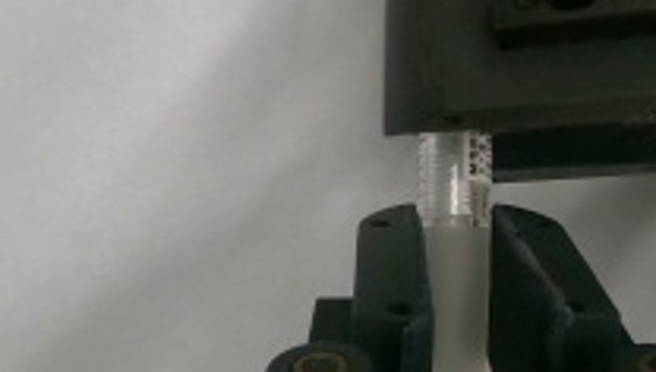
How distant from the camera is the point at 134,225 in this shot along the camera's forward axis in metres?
0.13

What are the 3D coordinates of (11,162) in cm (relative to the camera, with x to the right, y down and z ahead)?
(-5.6, -0.4, 13.0)

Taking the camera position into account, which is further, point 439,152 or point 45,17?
point 45,17

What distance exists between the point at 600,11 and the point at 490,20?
0.01 metres

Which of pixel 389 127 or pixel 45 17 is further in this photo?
pixel 45 17

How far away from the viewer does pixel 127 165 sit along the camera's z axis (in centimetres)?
13.5

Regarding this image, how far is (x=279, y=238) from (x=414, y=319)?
0.07 m

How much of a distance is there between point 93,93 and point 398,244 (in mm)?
74

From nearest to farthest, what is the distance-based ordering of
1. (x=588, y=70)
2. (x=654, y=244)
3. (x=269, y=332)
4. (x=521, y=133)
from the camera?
(x=588, y=70) → (x=521, y=133) → (x=269, y=332) → (x=654, y=244)

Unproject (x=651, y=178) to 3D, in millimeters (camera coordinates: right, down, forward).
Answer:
(84, -2, 171)

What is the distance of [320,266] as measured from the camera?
0.14 m

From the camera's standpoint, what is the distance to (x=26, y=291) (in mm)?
127

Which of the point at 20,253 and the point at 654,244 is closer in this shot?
the point at 20,253

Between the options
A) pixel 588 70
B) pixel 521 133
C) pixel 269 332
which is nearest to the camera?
pixel 588 70

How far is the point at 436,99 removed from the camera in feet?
0.28

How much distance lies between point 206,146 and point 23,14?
0.130ft

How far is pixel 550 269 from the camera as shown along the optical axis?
0.08 m

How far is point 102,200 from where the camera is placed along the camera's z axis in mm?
133

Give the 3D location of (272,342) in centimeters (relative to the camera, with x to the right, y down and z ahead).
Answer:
(-1.1, 3.1, 13.7)

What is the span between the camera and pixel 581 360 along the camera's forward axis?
0.07m

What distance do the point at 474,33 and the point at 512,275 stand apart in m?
0.03

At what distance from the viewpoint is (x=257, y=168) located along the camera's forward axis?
0.14 m

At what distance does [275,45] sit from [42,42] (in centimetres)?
4.4
